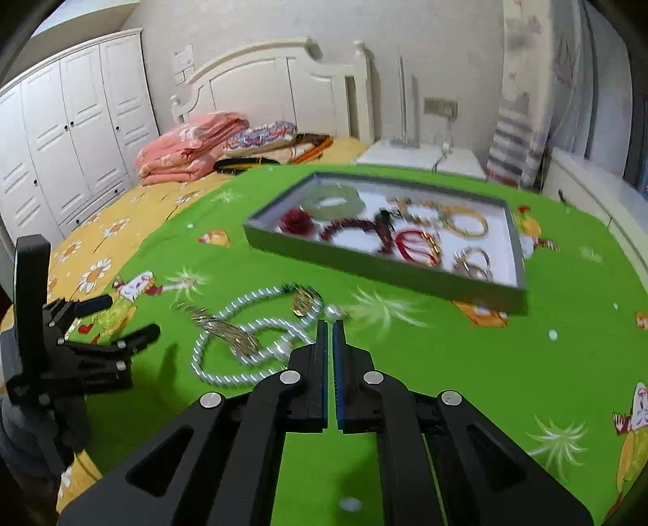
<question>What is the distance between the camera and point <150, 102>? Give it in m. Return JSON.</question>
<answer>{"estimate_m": 1.499}</answer>
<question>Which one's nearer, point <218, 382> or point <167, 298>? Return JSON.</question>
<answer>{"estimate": "point <218, 382>"}</answer>
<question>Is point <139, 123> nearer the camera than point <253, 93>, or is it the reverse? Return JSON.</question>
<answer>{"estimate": "point <253, 93>"}</answer>
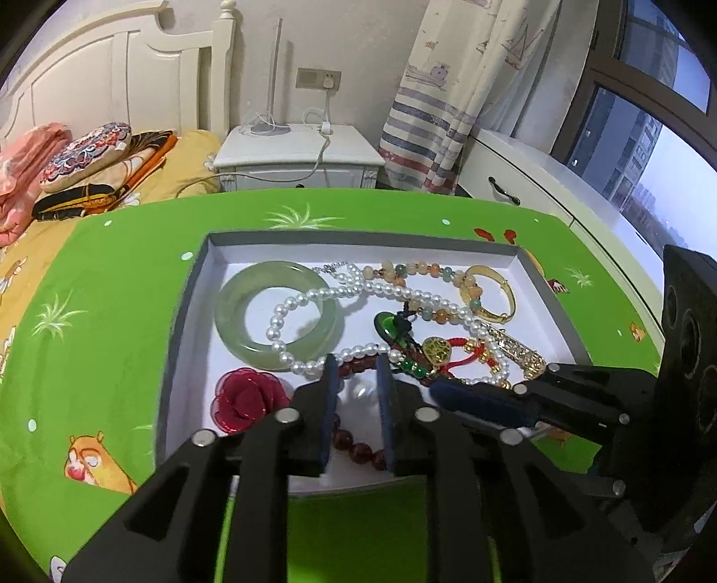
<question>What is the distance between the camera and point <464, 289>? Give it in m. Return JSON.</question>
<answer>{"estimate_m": 0.217}</answer>
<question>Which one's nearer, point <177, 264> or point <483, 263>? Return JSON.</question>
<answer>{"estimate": "point <177, 264>"}</answer>
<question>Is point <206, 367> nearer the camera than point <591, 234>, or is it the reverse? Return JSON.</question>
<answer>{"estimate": "point <206, 367>"}</answer>
